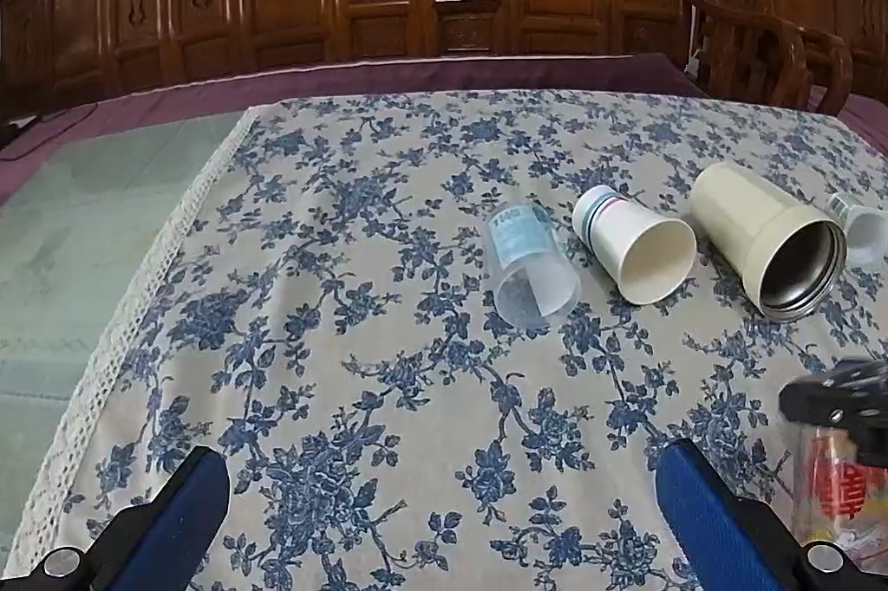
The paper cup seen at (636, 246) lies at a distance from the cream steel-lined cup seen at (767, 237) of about 0.098 meters.
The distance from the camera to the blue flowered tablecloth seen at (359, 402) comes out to 0.322 meters.
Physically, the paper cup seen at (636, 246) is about 0.100 meters in length.
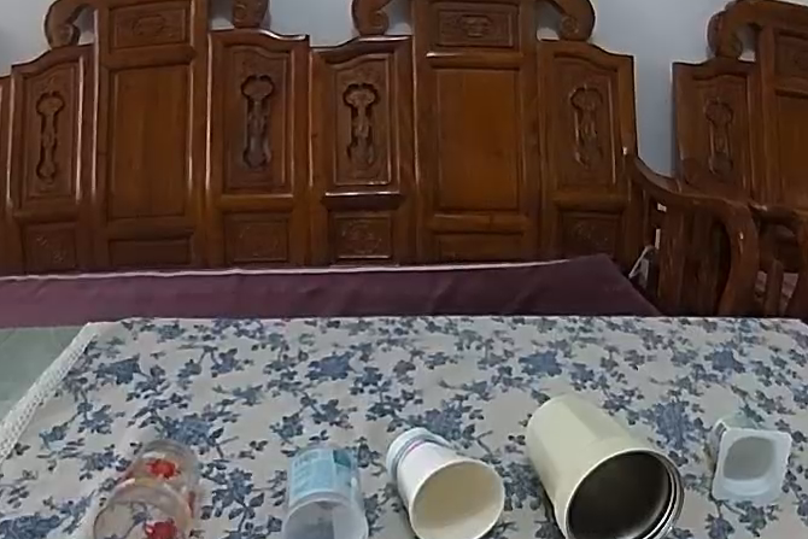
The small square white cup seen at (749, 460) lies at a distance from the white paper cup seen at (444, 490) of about 0.265 meters.
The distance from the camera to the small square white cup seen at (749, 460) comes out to 0.560 meters.
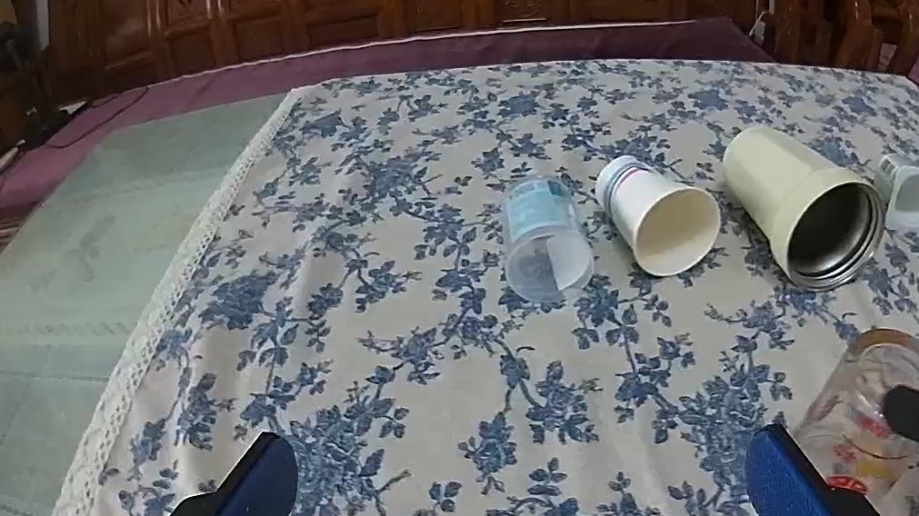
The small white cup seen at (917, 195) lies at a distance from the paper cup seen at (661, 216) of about 0.267 meters.
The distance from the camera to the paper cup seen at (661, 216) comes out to 0.375 meters.
